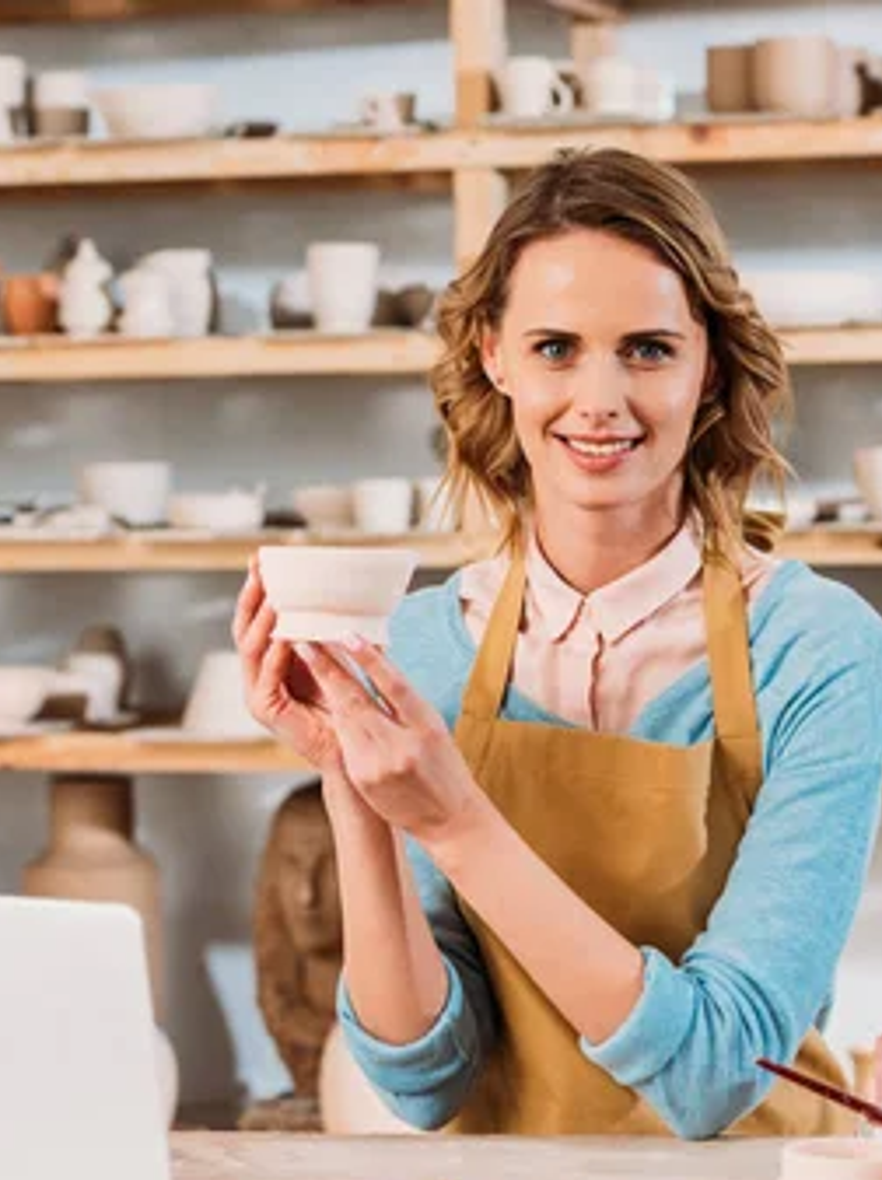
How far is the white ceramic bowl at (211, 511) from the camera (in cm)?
447.7
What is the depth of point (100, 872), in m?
4.676
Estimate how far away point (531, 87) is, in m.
4.340
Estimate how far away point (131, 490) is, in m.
4.520
